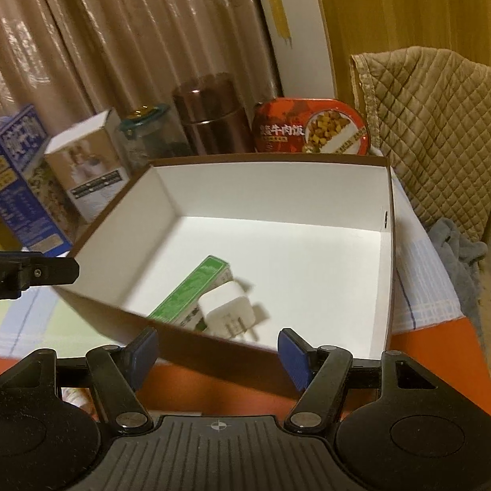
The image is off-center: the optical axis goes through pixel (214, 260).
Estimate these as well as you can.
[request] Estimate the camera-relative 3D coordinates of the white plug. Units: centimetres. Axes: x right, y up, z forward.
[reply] (0.8, -4.7, 29.9)
